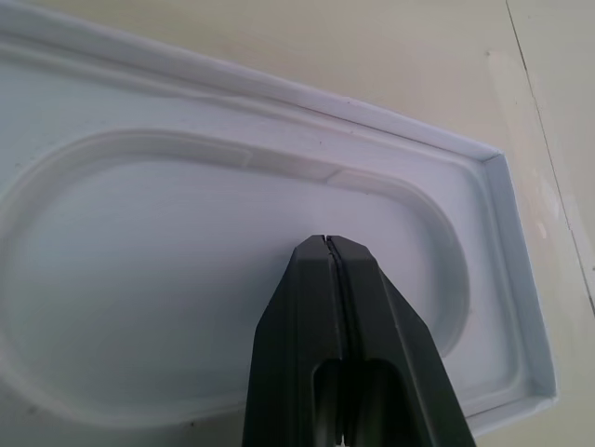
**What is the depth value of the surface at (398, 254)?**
11.4 cm

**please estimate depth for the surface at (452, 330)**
11.7 cm

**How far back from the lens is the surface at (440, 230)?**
12.3 cm

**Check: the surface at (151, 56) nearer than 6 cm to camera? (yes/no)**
no

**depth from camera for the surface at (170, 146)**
8.8 cm

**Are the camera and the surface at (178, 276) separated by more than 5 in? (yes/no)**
no

